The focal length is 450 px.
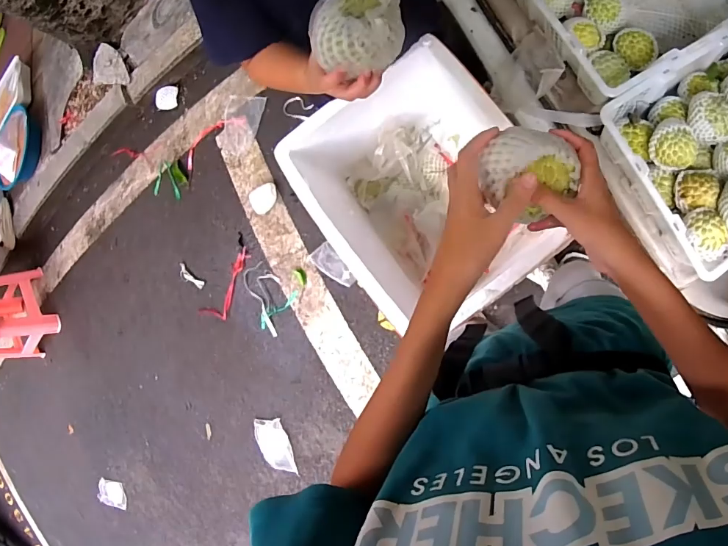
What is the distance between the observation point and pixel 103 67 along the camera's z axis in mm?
1450

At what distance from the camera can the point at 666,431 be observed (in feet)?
0.77

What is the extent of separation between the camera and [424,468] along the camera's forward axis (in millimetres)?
304

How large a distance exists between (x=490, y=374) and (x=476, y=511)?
0.18m

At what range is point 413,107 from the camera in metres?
1.09

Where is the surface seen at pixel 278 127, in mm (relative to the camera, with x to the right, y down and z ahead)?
(-307, -474, 1459)

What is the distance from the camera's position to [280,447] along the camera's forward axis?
1493 millimetres

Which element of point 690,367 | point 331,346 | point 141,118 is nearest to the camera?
point 690,367

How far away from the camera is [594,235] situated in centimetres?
33.1

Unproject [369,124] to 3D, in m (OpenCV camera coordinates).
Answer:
(0.002, -0.321, 0.959)

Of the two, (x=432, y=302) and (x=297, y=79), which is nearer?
(x=432, y=302)

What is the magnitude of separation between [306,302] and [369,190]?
0.50 metres

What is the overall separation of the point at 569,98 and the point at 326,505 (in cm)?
83.3

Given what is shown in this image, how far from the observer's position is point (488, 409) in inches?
13.19

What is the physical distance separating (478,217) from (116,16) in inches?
69.65

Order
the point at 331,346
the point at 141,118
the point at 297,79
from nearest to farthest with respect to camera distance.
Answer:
the point at 297,79, the point at 331,346, the point at 141,118

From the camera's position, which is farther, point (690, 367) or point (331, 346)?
point (331, 346)

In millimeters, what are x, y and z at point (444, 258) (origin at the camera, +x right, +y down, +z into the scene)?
(66, -12, 367)

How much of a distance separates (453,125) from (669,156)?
61.0cm

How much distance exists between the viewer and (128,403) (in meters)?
1.75

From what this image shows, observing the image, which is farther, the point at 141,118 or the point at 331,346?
the point at 141,118

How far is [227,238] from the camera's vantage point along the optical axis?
1.56m

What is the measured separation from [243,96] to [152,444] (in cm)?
146.3
